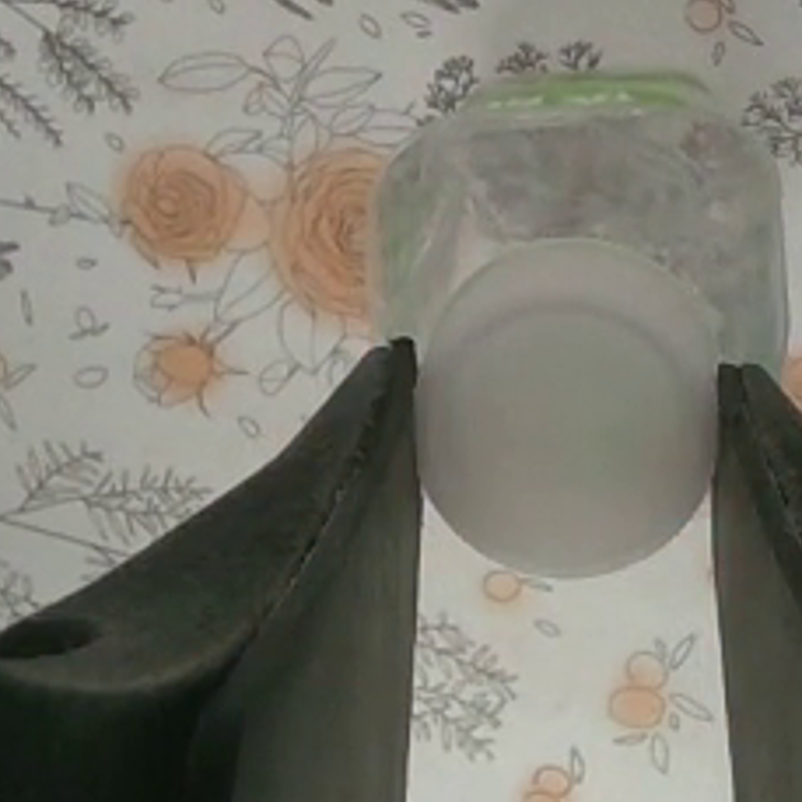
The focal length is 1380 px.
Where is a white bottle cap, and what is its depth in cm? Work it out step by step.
Location: (565, 404)
Endpoints: (567, 239), (567, 576)
Size in the image = 576 - 239 = 337 px
Physical size: about 3.6 cm
Distance from the camera = focal length * physical size / size in the image = 1380 * 3.6 / 337 = 14.7 cm
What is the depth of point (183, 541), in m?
0.092
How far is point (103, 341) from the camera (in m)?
0.322
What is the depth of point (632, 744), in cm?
32.7
